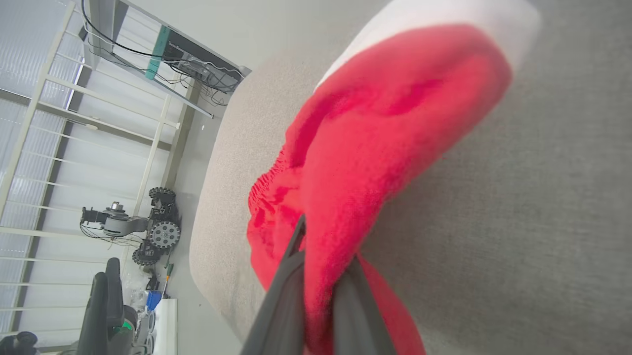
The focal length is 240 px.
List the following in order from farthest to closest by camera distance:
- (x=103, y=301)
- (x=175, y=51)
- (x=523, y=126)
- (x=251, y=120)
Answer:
(x=175, y=51)
(x=251, y=120)
(x=103, y=301)
(x=523, y=126)

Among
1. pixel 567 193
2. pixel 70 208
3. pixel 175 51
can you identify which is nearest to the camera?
pixel 567 193

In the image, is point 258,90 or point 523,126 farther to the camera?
point 258,90

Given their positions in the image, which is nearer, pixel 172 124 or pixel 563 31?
pixel 563 31

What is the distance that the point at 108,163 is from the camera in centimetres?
174.9

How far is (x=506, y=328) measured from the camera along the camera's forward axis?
0.369 feet

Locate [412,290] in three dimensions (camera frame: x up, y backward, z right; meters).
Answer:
(-0.072, -0.149, 0.060)

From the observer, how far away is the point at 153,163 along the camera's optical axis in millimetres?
1913

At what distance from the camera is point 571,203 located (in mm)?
108

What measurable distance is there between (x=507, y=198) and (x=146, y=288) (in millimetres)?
2148

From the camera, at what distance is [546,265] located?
0.108 meters

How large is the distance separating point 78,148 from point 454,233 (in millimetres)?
2306

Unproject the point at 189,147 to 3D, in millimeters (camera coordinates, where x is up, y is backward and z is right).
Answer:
(220, -1952, -1014)

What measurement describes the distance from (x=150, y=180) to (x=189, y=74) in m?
1.012

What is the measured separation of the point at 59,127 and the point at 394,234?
229.4 cm

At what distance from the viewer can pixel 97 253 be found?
169.9 cm

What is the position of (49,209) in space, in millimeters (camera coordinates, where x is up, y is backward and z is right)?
(-234, -1546, -1787)

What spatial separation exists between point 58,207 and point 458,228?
233.6 centimetres

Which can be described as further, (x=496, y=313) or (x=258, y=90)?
(x=258, y=90)

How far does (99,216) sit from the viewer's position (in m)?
1.530

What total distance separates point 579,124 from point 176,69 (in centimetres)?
161.4

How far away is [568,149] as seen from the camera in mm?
115

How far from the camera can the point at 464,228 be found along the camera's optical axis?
0.138 m
